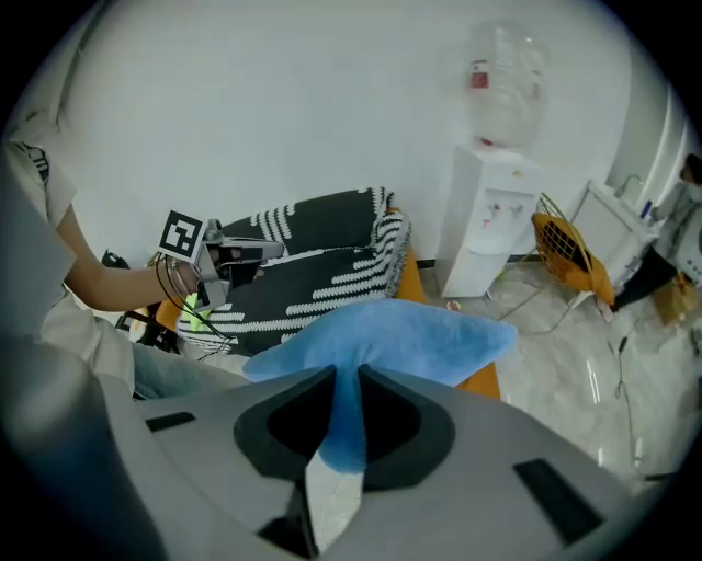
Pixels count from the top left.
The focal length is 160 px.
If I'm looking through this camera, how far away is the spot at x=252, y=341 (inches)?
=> Estimated at 27.4in.
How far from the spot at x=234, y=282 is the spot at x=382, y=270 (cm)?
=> I get 52.0cm.
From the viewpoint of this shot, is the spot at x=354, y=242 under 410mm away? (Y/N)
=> N
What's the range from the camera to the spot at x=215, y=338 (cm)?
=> Somewhere near 76.0cm.
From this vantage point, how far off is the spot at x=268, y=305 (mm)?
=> It's about 769mm away.
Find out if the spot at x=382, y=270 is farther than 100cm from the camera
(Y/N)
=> N
